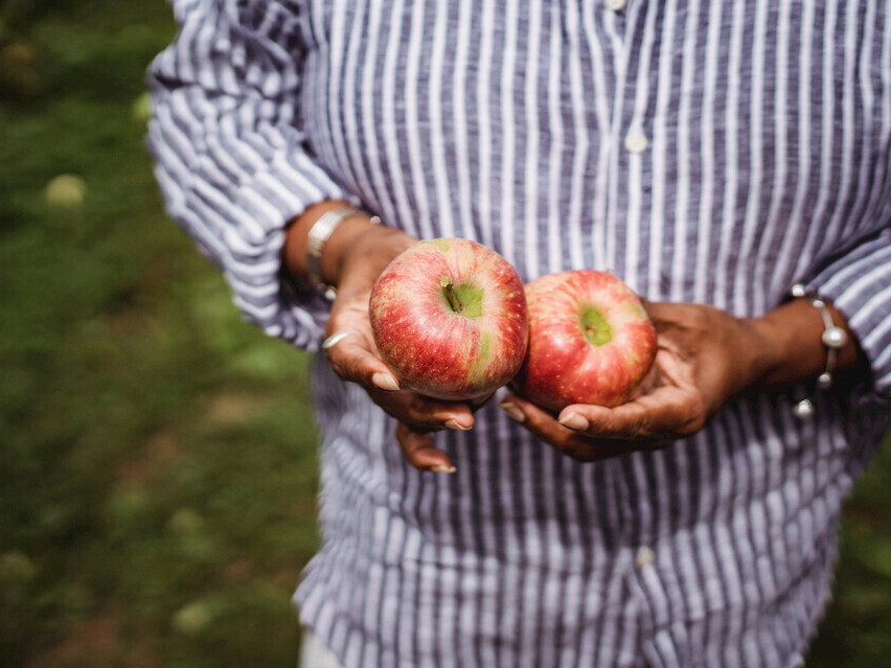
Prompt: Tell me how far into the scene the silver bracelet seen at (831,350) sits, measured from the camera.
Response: 58.1 cm

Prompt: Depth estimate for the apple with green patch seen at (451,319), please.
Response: 50.1 cm

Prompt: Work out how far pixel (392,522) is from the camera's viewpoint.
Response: 61.0 cm

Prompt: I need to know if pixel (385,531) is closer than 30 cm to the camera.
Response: nope

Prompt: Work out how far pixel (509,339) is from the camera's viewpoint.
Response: 51.2 cm

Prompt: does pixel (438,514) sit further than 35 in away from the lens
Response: nope

